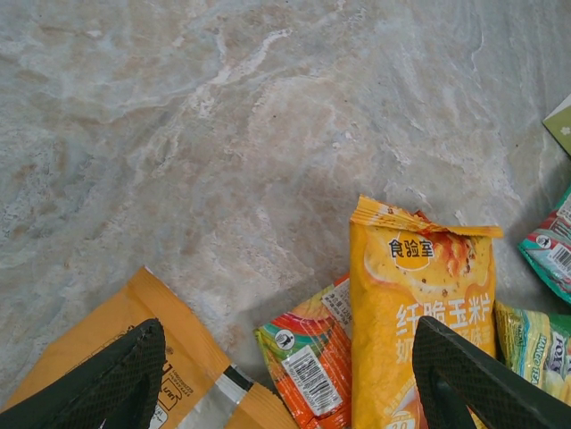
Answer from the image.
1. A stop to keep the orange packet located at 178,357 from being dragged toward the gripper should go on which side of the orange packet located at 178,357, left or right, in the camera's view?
right
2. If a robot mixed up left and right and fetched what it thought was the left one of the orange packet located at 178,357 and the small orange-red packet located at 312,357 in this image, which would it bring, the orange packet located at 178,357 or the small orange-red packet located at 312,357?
the small orange-red packet
